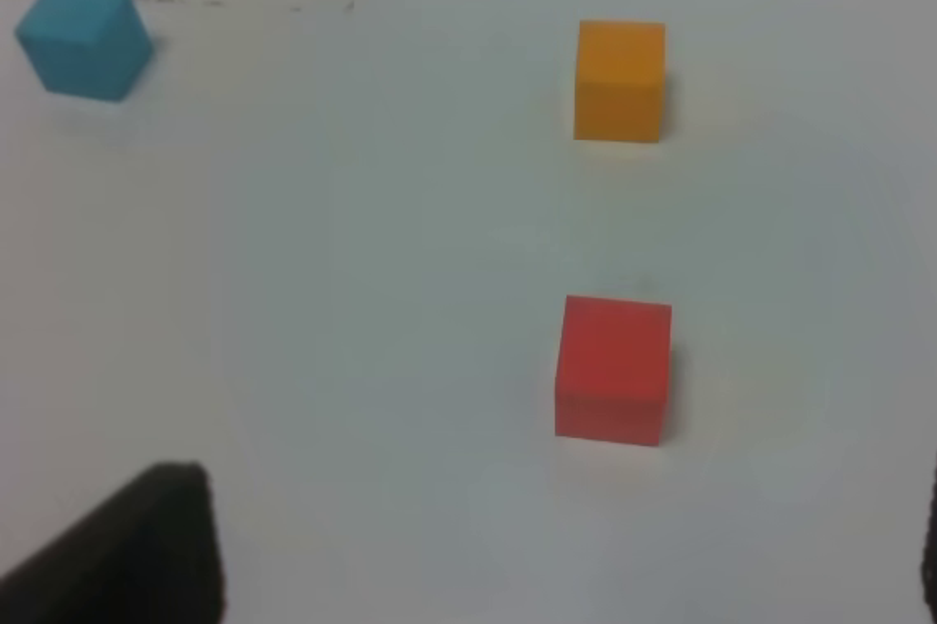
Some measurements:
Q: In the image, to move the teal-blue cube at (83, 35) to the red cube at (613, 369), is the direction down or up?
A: down
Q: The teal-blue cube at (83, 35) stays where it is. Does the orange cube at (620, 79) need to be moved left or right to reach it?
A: left
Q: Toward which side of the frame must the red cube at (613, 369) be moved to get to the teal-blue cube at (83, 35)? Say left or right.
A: left
